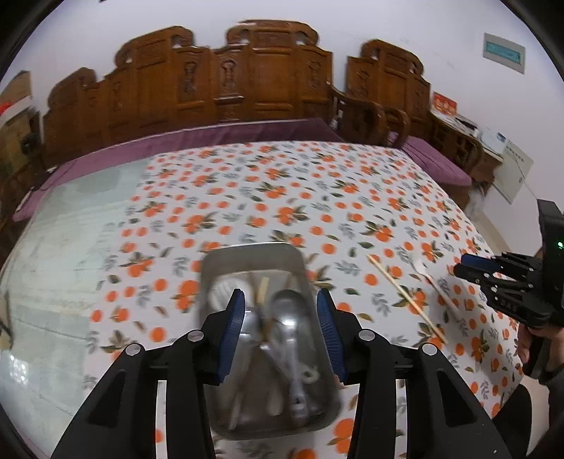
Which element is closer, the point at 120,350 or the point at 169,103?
the point at 120,350

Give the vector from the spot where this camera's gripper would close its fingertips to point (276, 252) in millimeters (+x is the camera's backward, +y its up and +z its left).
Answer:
(-139, 20, 6)

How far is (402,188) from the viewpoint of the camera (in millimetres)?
482

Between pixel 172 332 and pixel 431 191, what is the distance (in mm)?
663

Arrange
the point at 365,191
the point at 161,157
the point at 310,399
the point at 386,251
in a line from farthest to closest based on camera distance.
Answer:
the point at 161,157, the point at 365,191, the point at 386,251, the point at 310,399

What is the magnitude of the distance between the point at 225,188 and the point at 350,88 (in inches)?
45.59

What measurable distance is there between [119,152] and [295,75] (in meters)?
1.053

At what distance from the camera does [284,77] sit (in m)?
0.960

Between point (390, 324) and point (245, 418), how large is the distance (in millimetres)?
212

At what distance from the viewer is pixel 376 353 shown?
6.6 centimetres

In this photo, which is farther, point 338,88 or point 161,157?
point 338,88

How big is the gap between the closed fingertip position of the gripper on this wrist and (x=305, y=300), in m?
0.131

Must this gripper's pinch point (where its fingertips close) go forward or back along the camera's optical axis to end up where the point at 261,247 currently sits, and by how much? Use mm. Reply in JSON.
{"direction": "forward", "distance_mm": 131}

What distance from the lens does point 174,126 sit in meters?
1.001

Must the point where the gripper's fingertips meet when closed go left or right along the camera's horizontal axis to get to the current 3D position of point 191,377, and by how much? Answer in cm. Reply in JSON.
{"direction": "left", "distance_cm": 2.9}

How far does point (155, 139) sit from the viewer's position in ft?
2.992

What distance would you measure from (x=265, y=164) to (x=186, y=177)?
19.2 cm

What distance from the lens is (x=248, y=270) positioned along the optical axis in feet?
0.944

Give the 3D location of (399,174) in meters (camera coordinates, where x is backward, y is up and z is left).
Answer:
(-0.530, 0.186, -0.334)

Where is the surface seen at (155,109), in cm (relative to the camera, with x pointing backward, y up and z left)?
(-92.1, 74.5, 72.0)

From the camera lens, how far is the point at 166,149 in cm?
82.0

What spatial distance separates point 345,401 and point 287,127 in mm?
1104

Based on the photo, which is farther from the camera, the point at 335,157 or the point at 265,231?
the point at 335,157

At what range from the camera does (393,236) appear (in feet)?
1.177

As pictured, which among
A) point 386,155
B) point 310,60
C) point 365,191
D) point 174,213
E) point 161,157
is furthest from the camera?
point 310,60

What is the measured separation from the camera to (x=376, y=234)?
360mm

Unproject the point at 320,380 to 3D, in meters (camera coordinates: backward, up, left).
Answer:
(-0.199, -0.153, -0.043)
